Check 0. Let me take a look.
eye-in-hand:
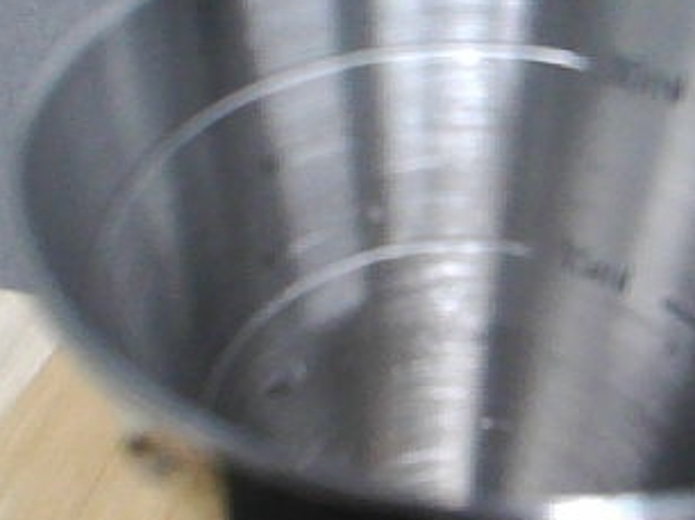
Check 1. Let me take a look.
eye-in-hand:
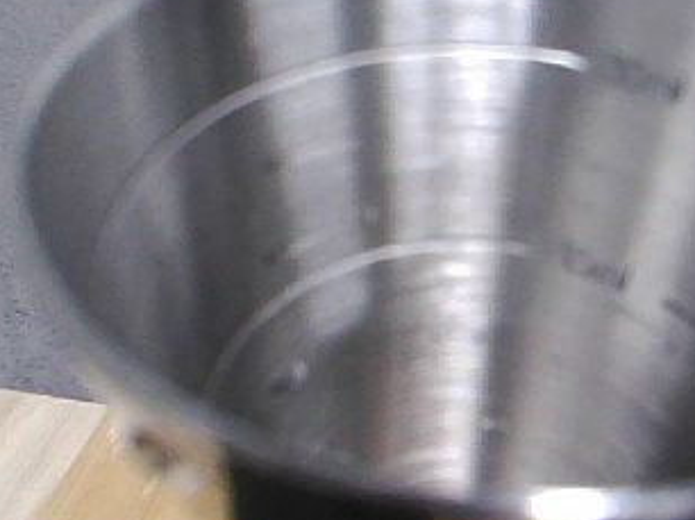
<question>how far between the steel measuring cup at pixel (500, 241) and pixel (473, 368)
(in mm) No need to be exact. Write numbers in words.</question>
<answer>fifteen millimetres</answer>
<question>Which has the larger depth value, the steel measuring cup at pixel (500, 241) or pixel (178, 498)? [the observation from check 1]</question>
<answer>pixel (178, 498)</answer>
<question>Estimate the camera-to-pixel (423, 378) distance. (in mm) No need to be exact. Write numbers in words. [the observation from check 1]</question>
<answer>one hundred twenty-five millimetres</answer>
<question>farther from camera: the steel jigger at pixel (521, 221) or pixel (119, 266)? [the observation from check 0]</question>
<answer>the steel jigger at pixel (521, 221)</answer>
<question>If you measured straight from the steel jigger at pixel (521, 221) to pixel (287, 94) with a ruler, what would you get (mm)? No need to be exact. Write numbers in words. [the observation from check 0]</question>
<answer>thirty millimetres</answer>
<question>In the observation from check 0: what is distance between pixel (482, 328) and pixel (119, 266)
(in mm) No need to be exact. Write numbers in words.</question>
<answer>forty-seven millimetres</answer>
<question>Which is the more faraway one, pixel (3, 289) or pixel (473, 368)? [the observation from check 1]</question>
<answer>pixel (3, 289)</answer>
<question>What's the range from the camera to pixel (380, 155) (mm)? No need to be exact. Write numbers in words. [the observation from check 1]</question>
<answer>one hundred thirteen millimetres</answer>
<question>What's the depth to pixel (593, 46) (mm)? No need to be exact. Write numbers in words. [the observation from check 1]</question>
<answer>one hundred six millimetres</answer>
